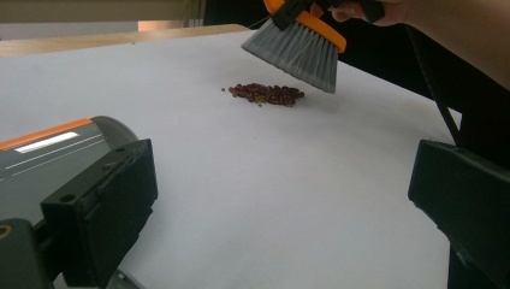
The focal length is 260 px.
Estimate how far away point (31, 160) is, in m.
0.196
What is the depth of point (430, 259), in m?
0.216
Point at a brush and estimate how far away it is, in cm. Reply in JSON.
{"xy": [297, 46], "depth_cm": 33.5}
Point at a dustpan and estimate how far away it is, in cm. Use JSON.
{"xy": [47, 154], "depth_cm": 20.4}
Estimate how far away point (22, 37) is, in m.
1.201
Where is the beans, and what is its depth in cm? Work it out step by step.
Location: (265, 94)
Opposite edges: (228, 89), (301, 98)
Size in pixels = √((301 − 228)² + (98 − 89)²) = 74 px
True size ≈ 11.6 cm
Depth = focal length × true size ÷ size in pixels = 260 × 11.6 ÷ 74 = 40.8 cm
